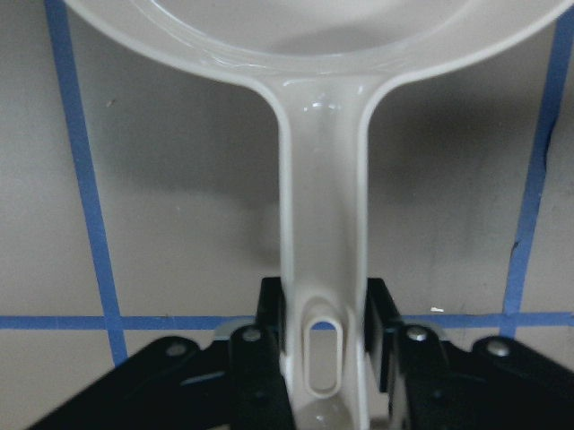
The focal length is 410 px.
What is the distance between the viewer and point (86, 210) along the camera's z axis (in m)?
0.226

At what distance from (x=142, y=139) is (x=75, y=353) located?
0.141 meters

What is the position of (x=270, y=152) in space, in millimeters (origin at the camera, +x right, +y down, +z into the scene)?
(-11, -32, 216)

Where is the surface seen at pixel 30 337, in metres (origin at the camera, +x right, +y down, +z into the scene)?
(-0.158, 0.075, 0.250)

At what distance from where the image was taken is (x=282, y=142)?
0.153 m

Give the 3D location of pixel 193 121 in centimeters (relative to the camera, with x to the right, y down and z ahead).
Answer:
(-5.0, -4.7, 21.1)

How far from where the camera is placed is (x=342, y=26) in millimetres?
173

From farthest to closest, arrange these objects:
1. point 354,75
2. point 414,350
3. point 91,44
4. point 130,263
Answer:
point 130,263, point 91,44, point 354,75, point 414,350

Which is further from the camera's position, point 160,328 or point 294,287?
point 160,328

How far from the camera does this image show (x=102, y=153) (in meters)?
0.216

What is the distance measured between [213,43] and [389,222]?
127 millimetres

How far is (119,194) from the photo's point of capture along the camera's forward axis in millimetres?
223

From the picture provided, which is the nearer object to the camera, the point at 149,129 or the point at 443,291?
the point at 149,129

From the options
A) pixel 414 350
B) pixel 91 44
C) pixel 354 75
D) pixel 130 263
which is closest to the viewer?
pixel 414 350

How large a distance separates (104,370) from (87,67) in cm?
17.8

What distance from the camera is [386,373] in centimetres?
12.2

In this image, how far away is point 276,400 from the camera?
0.273ft

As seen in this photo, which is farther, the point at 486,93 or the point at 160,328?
the point at 160,328

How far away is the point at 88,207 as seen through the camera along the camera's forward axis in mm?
225

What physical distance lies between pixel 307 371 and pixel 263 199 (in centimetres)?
9.5

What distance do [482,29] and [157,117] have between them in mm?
152

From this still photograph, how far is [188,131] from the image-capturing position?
213 millimetres

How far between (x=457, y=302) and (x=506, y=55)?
5.28 inches
